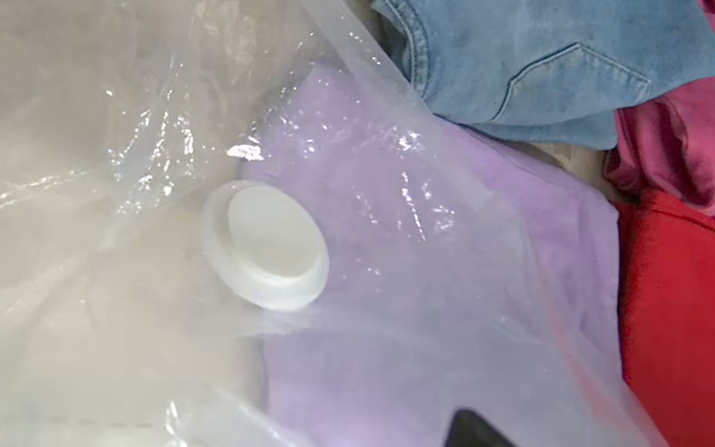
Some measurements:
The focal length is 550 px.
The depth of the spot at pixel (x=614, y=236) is 48.4 cm.
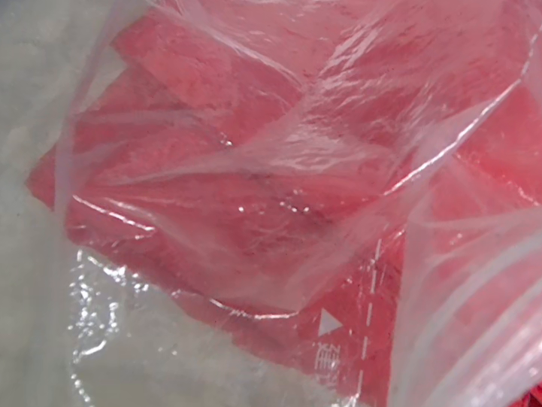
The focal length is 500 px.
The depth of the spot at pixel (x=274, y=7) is 24.0 cm.
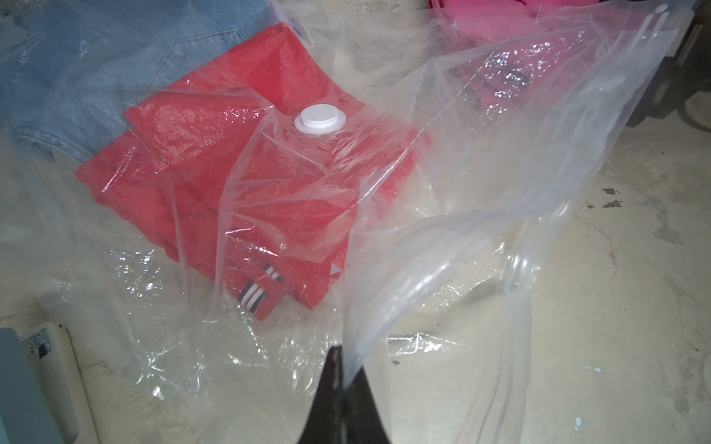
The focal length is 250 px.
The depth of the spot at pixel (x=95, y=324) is 23.7 cm.
